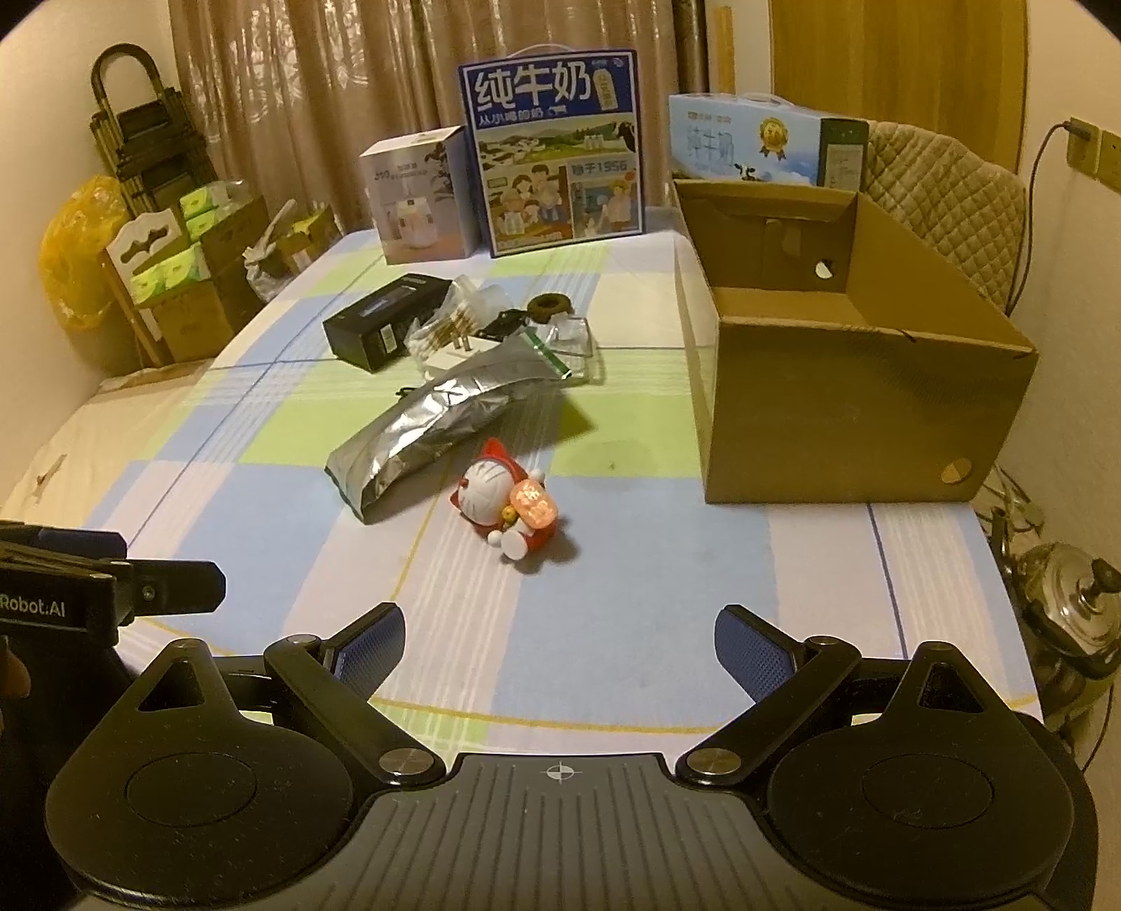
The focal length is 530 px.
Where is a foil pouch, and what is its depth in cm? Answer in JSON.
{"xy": [406, 438], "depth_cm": 33.9}
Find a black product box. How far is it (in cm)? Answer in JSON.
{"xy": [363, 333], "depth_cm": 47.1}
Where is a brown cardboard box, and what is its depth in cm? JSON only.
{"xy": [854, 371], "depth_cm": 24.4}
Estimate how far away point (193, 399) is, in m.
0.53
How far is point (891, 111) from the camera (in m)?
0.55
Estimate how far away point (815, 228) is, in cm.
47.1
